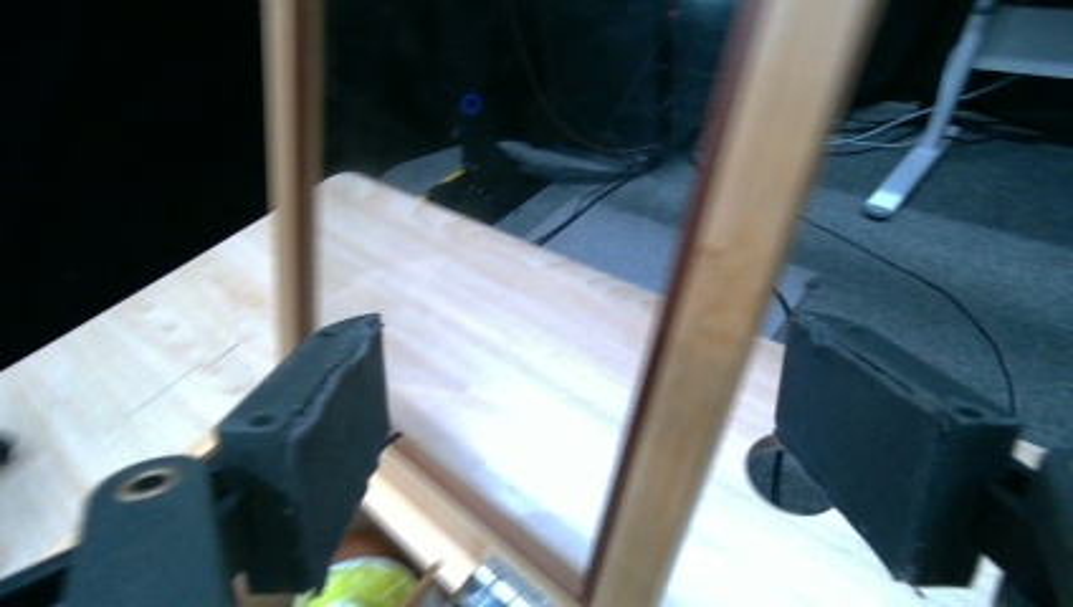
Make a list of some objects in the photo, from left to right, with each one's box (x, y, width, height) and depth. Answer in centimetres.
wooden frame: [263, 0, 615, 607]; 11.4 cm
white metal desk leg: [863, 0, 132, 220]; 143.5 cm

